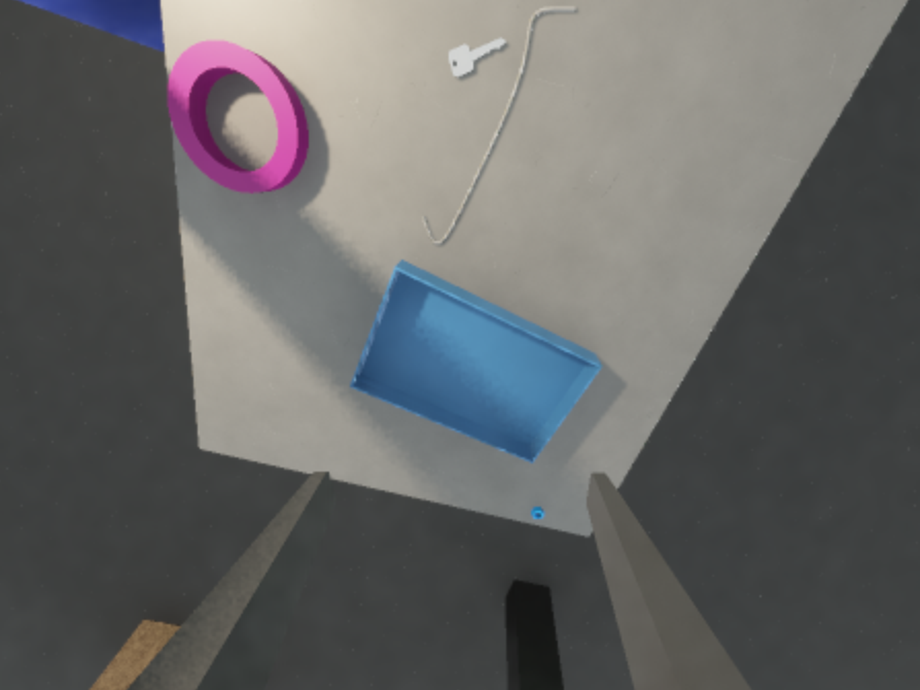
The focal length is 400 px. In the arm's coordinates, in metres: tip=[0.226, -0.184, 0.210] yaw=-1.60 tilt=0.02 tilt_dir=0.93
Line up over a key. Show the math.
Key: at (470, 56)
Where the gripper would land: (479, 284)
Error right in the picture ≈ -0.007 m
Error up in the picture ≈ 0.191 m
Picture right, in the arm's axes = (cos(yaw), sin(yaw)) = (cos(-1.60), sin(-1.60)) = (-0.029, -1.000)
Picture up, in the arm's axes = (-sin(yaw), cos(yaw)) = (1.000, -0.029)
Move = error right · picture right + error up · picture up = -0.007 · (-0.029, -1.000) + 0.191 · (1.000, -0.029) = (0.191, 0.001) m
New position = tip + move = (0.226, -0.184) + (0.191, 0.001) = (0.417, -0.183) m
Distance to move = √(0.191² + 0.001²) = 0.191 m
Lined up to begin with (within 0.02 m)? 0.191 ≥ 0.02, so no
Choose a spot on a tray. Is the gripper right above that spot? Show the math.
Tray: at (470, 365)
Where the gripper would land: (479, 284)
Error right in the picture ≈ -0.011 m
Error up in the picture ≈ -0.094 m
Picture right, in the arm's axes = (cos(yaw), sin(yaw)) = (cos(-1.60), sin(-1.60)) = (-0.029, -1.000)
Picture up, in the arm's axes = (-sin(yaw), cos(yaw)) = (1.000, -0.029)
Move = error right · picture right + error up · picture up = -0.011 · (-0.029, -1.000) + (-0.094) · (1.000, -0.029) = (-0.094, 0.014) m
New position = tip + move = (0.226, -0.184) + (-0.094, 0.014) = (0.132, -0.170) m
Distance to move = √((-0.094)² + 0.014²) = 0.095 m
Lined up (within 0.02 m)? 0.095 ≥ 0.02, so no
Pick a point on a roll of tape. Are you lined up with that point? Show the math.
Roll of tape: at (194, 122)
Where the gripper would land: (479, 284)
Error right in the picture ≈ -0.249 m
Error up in the picture ≈ 0.149 m
Picture right, in the arm's axes = (cos(yaw), sin(yaw)) = (cos(-1.60), sin(-1.60)) = (-0.029, -1.000)
Picture up, in the arm's axes = (-sin(yaw), cos(yaw)) = (1.000, -0.029)
Move = error right · picture right + error up · picture up = -0.249 · (-0.029, -1.000) + 0.149 · (1.000, -0.029) = (0.156, 0.245) m
New position = tip + move = (0.226, -0.184) + (0.156, 0.245) = (0.382, 0.061) m
Distance to move = √(0.156² + 0.245²) = 0.290 m
Lined up (within 0.02 m)? 0.290 ≥ 0.02, so no
